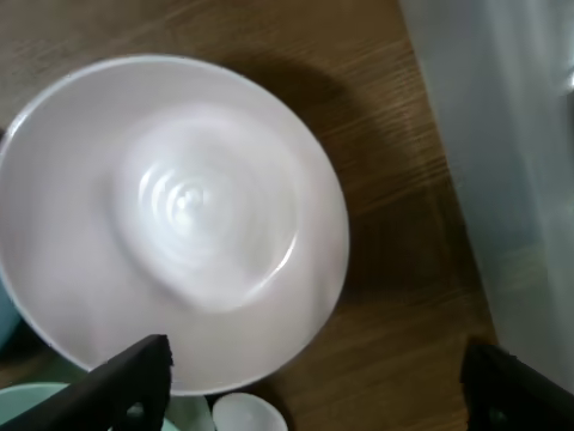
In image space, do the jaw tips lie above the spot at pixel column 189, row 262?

no

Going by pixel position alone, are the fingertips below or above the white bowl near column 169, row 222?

below

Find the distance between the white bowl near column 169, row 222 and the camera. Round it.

~0.18 metres

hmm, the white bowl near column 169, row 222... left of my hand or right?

left

